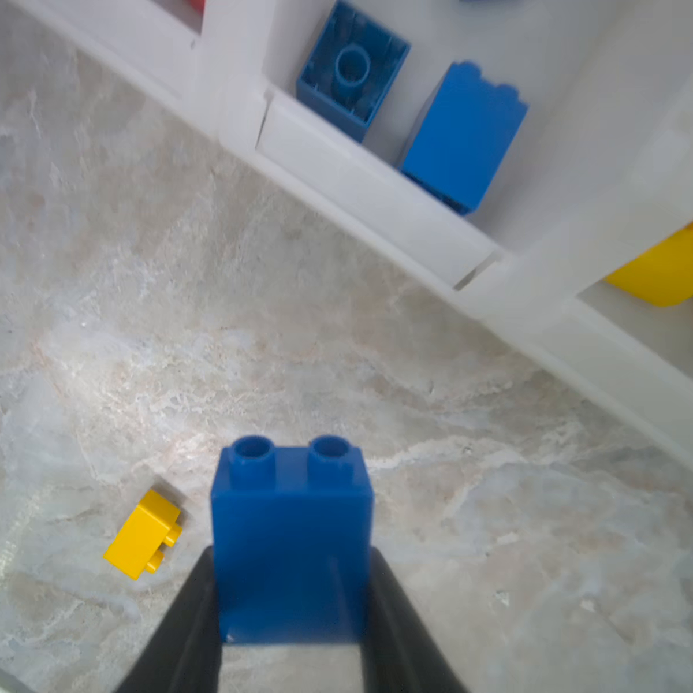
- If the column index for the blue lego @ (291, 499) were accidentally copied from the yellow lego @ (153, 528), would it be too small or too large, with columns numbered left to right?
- too small
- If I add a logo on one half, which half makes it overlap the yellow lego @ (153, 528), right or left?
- left
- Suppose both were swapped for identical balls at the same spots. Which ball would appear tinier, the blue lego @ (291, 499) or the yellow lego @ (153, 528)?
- the yellow lego
